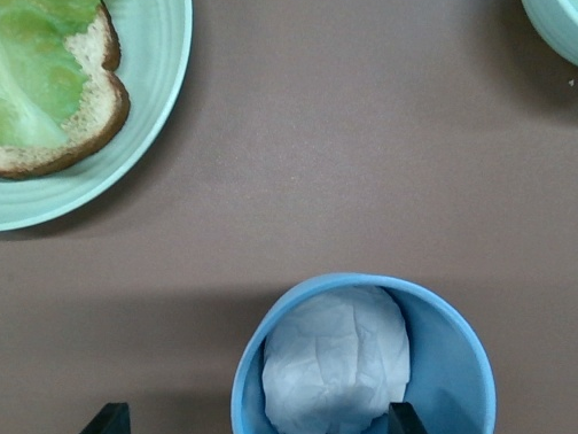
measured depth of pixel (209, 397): 0.227 m.
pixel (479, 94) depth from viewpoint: 0.239 m.
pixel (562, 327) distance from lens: 0.233 m.
